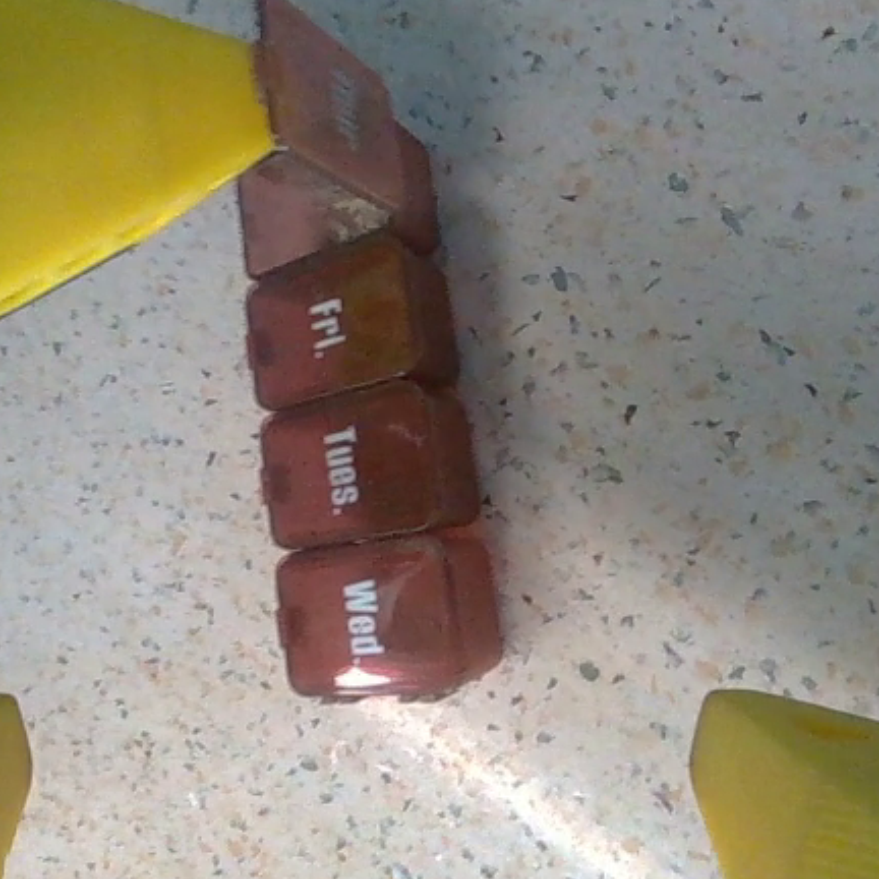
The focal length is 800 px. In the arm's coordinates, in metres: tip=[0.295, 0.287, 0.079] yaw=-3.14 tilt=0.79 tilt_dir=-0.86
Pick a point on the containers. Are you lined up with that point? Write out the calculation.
Containers: at (365, 450)
Spot straight below the gripper: (559, 651)
Gap right in the image ≈ -0.028 m
Gap up in the image ≈ 0.038 m
Image right, in the arm's axes = (cos(yaw), sin(yaw)) = (cos(-3.14), sin(-3.14)) = (-1.000, -0.002)
Image up, in the arm's axes = (-sin(yaw), cos(yaw)) = (0.002, -1.000)
Move = gap right × image right + gap up × image up = -0.028 × (-1.000, -0.002) + 0.038 × (0.002, -1.000) = (0.028, -0.038) m
Goal = tip + move = (0.295, 0.287) + (0.028, -0.038) = (0.323, 0.249) m
Length of the move = √(0.028² + (-0.038)²) = 0.047 m
Lined up (within 0.02 m)? 0.047 ≥ 0.02, so no
